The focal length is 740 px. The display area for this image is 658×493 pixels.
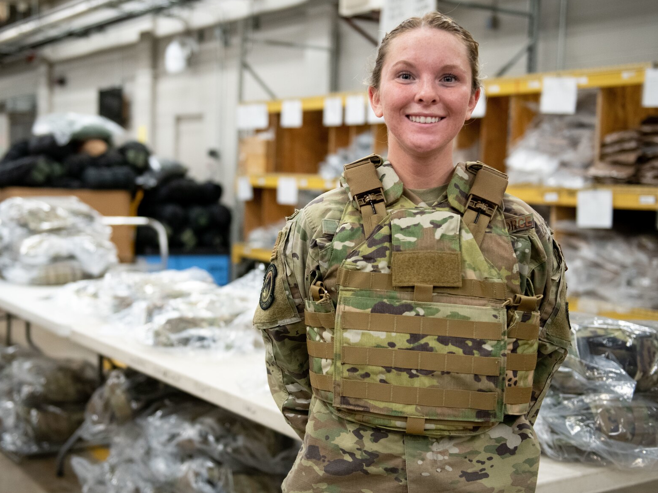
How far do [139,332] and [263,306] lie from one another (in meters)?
1.38

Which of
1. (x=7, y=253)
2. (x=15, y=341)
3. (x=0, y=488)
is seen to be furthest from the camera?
(x=15, y=341)

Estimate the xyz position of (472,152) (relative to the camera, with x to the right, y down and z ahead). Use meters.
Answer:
(0.97, -0.64, 5.08)

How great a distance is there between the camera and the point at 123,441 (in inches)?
108

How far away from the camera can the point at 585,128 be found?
4.18m

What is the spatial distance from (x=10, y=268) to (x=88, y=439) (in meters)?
1.30

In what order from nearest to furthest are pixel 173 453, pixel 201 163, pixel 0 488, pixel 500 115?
pixel 173 453 → pixel 0 488 → pixel 500 115 → pixel 201 163

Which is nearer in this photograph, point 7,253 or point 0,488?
point 0,488

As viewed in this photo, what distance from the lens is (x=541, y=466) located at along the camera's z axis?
1651 mm

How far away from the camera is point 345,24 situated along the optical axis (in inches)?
287

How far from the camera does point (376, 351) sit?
119cm

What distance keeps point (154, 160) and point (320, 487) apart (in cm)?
659

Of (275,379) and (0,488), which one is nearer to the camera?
(275,379)

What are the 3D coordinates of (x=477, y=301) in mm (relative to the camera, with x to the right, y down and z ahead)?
(236, 87, 1186)

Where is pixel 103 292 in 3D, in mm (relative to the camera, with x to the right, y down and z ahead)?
(-945, 191, 3041)

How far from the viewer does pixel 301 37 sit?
26.0 feet

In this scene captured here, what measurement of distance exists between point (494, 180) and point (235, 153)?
7.57 metres

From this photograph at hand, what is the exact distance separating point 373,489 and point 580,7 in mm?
4927

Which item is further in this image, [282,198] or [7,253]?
[282,198]

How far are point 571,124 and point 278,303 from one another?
132 inches

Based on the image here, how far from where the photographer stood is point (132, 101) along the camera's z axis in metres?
10.9

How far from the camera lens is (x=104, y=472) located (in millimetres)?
2823

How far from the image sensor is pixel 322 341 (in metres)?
1.24
